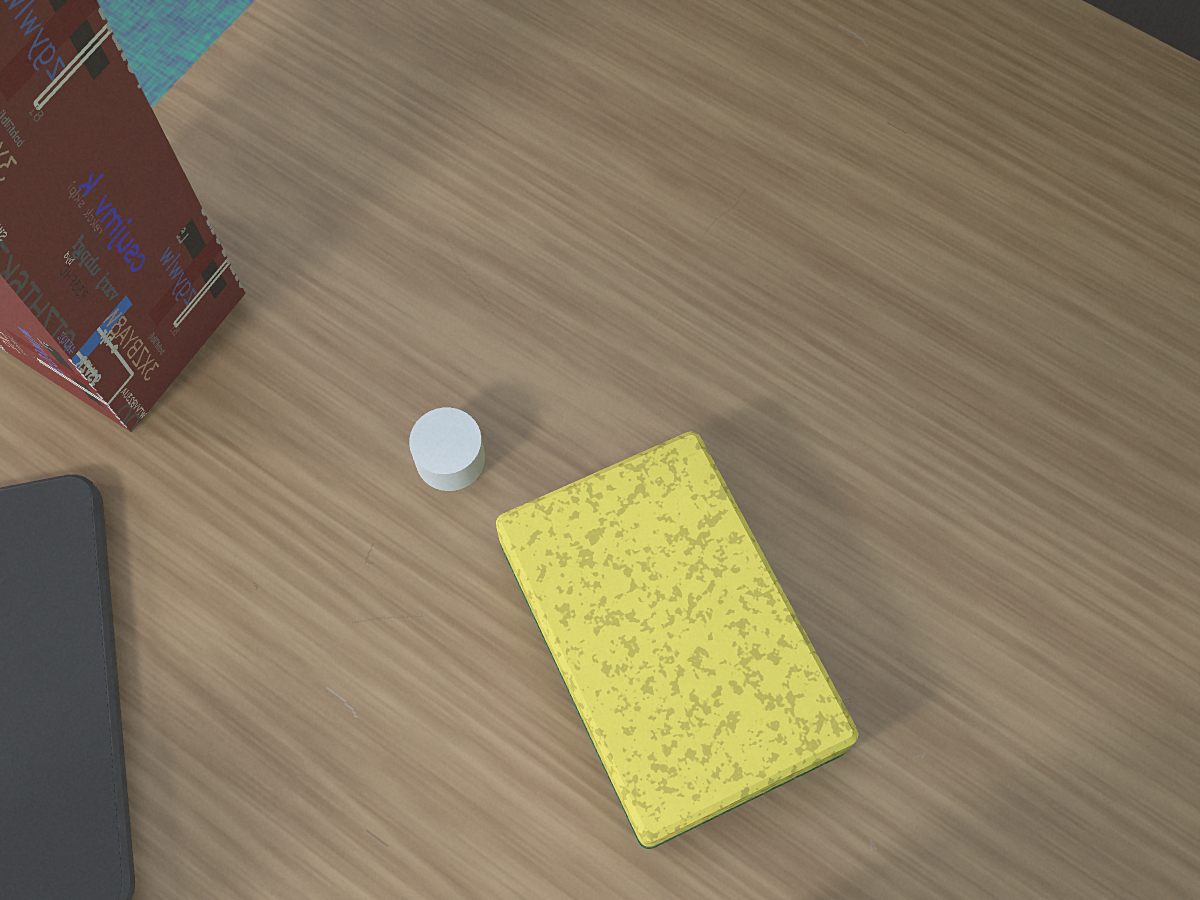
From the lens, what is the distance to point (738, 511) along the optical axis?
46.2 cm

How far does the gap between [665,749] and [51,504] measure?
22.2 cm

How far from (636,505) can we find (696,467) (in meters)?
0.02

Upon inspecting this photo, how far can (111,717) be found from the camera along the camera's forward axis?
455 mm

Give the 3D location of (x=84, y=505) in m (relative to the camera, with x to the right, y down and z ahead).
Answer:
(-0.174, 0.019, 0.480)

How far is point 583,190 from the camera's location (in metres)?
0.53

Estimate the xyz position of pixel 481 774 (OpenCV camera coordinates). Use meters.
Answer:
(-0.038, 0.104, 0.455)

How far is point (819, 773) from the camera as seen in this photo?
45.5 centimetres

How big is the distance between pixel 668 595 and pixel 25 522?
217 millimetres

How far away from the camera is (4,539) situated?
1.562 ft

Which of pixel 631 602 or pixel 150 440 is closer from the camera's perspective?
pixel 631 602

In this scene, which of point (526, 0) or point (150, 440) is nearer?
point (150, 440)

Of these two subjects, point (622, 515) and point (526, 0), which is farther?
point (526, 0)

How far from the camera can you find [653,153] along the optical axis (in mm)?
539

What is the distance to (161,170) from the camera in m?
0.43

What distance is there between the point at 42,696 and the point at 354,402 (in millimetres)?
140

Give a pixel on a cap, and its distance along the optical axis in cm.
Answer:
(447, 449), 47.8 cm

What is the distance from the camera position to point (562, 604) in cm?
44.9
